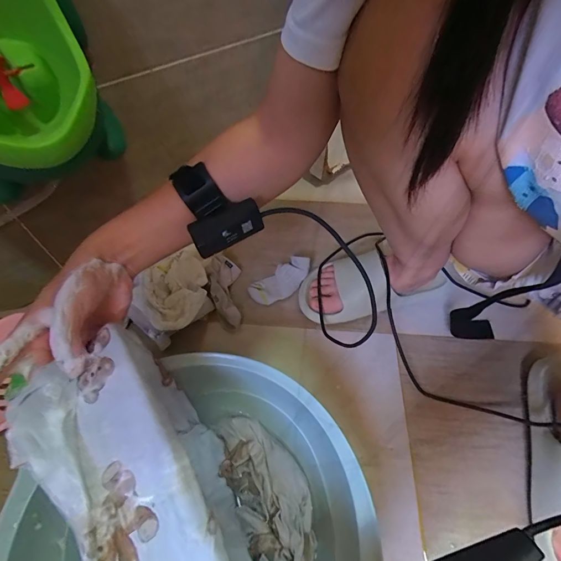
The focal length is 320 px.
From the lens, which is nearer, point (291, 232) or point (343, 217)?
point (291, 232)

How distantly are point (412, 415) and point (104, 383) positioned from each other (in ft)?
1.264

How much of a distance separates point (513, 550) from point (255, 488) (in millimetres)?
256

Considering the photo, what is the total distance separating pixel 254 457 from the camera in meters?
0.371

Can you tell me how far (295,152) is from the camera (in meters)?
0.312

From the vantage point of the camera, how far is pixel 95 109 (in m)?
0.307

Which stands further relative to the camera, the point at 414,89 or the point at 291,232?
the point at 291,232

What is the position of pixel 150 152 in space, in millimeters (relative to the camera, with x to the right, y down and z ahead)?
(-206, -202, 502)

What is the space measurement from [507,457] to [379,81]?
47.1 centimetres

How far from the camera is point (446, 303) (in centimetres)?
52.9

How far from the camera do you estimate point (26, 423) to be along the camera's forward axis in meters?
0.242

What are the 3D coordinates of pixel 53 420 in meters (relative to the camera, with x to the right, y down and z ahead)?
(-0.178, 0.110, 0.249)

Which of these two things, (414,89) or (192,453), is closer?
(414,89)

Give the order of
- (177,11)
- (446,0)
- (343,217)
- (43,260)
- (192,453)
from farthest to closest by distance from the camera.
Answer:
1. (343,217)
2. (43,260)
3. (177,11)
4. (192,453)
5. (446,0)

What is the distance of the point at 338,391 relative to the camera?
0.445 m

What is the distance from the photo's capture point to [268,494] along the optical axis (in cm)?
35.1

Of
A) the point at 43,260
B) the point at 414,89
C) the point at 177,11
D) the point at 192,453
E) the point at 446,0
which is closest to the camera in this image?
the point at 446,0

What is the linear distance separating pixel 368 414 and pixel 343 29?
1.375 ft

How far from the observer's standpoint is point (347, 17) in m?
0.196

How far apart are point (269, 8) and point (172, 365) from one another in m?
0.522

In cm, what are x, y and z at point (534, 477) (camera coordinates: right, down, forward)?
(29.7, 22.9, 37.0)

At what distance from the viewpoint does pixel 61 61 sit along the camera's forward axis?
0.362m

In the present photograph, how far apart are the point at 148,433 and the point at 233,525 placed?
13.0cm
